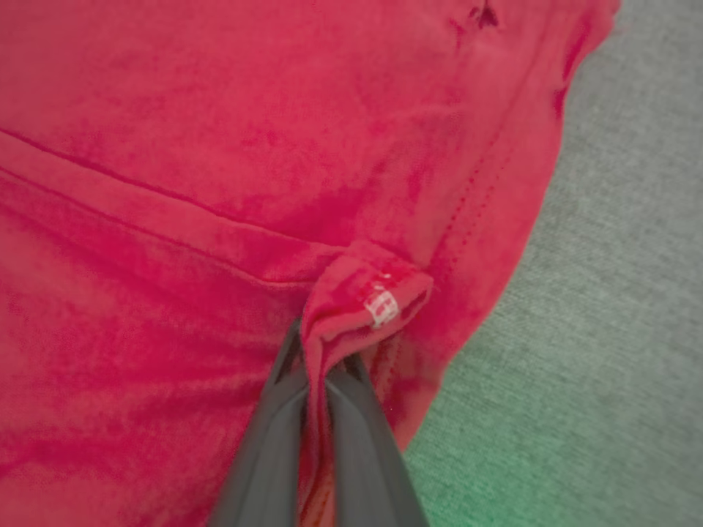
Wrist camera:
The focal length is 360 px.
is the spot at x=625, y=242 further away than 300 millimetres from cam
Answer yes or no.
No
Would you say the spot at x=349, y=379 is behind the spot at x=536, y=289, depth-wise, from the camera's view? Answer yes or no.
No
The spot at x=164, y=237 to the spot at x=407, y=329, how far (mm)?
68 millimetres
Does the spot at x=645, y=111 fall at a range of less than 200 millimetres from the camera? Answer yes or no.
Yes
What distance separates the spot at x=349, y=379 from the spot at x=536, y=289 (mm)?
57 millimetres
